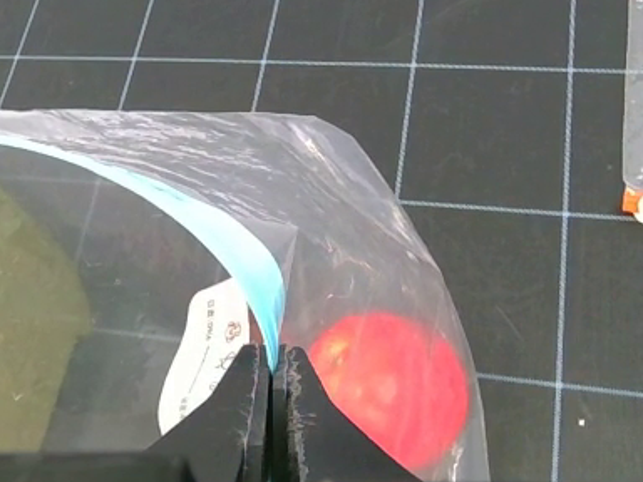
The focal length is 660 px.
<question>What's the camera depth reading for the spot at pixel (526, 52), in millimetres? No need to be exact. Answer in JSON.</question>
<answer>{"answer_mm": 466}</answer>
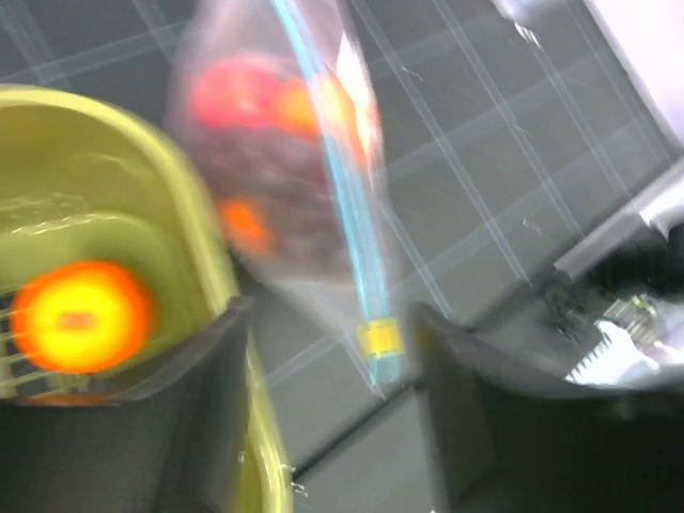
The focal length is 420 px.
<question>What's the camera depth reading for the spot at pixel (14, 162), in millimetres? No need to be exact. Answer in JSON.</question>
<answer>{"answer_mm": 230}</answer>
